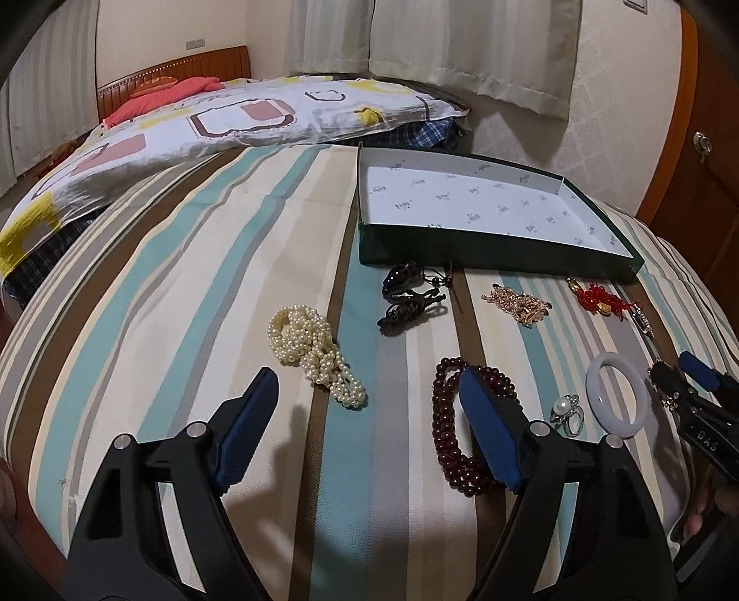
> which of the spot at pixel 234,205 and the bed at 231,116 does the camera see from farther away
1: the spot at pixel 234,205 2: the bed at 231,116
2
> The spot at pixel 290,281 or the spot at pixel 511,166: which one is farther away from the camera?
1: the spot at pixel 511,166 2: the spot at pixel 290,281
1
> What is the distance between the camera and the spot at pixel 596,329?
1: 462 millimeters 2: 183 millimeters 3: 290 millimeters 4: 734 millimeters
2
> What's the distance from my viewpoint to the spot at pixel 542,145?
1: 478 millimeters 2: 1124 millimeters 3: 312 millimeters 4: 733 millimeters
4
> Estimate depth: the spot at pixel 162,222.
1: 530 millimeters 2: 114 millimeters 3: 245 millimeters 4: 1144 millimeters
3
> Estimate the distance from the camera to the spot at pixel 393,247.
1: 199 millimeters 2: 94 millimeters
1
